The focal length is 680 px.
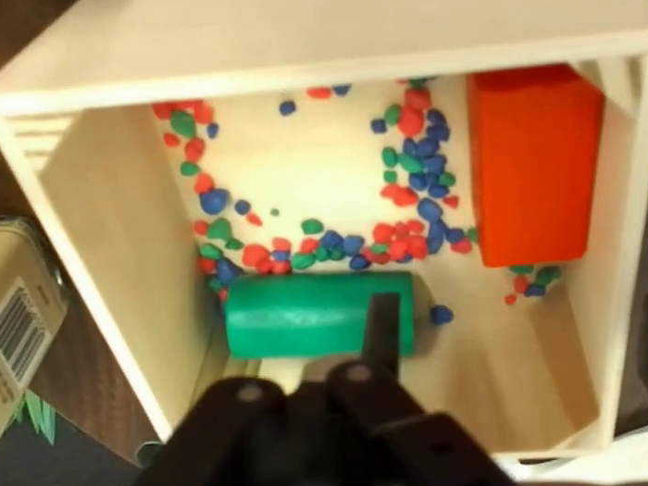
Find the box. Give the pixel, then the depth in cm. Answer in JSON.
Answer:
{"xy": [353, 17], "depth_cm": 14.3}

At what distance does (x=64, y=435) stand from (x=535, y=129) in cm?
113.4

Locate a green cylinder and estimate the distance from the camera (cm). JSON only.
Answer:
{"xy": [283, 317], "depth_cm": 22.0}

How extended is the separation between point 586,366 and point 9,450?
118.3cm

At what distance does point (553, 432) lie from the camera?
0.20 m

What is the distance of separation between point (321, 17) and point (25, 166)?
68mm

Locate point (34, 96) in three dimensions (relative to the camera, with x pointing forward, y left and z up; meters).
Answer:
(0.137, 0.055, 0.028)

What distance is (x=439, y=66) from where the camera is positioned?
0.407 feet

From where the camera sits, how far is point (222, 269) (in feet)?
0.76

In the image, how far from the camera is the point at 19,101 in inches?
5.39

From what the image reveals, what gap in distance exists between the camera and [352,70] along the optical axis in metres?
0.13

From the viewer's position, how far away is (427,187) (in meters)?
0.21

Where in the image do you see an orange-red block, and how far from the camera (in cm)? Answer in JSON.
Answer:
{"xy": [538, 165], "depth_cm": 16.8}

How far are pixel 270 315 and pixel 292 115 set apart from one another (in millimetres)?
65

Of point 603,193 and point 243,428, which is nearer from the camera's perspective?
point 243,428

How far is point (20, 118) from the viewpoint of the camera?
141mm

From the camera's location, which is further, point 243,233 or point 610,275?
point 243,233

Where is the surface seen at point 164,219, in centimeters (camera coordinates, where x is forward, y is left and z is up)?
(20.6, 4.6, 0.7)

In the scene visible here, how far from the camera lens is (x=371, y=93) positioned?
7.49 inches
